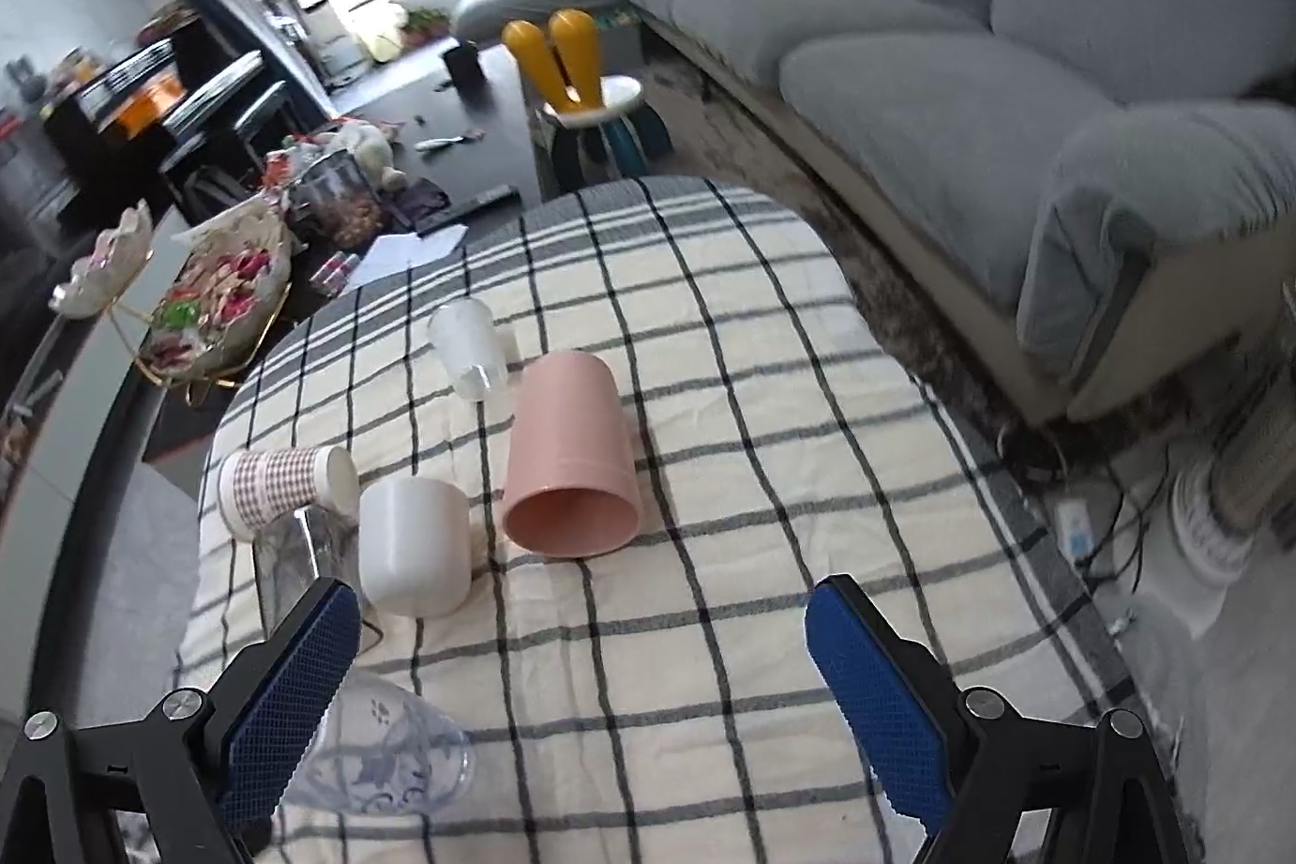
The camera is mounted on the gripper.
<question>What's the minimum gripper opening that fits around the pink cup @ [571, 456], in cm?</question>
<answer>6.4 cm or so.</answer>
<question>which one closer to camera, the frosted cup @ [461, 329] or the white cup @ [414, 520]?</question>
<answer>Looks like the white cup.</answer>
<question>Teleop here, how wide is the frosted cup @ [461, 329] so I can set the jaws, in cm?</question>
<answer>That'd be about 4.3 cm.</answer>
<question>please estimate depth for the pink cup @ [571, 456]
Use cm.</question>
<answer>Around 28.7 cm.</answer>
<question>The pink cup @ [571, 456]: how long, in cm?</question>
<answer>Roughly 12.1 cm.</answer>
